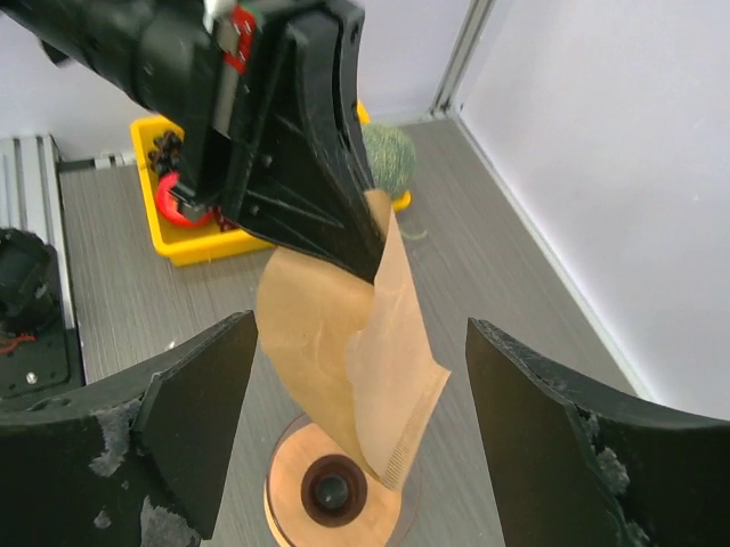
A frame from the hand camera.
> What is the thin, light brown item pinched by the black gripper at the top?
It looks like a paper coffee filter.
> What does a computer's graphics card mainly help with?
Drawing images on the screen
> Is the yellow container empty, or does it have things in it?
It has things in it
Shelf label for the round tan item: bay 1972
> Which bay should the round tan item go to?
It should go to bay 1972.
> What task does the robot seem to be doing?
Setting up a coffee filter
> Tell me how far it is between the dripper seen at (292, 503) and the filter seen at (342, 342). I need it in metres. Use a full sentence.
The real-world distance between the dripper seen at (292, 503) and the filter seen at (342, 342) is approximately 0.235 m.
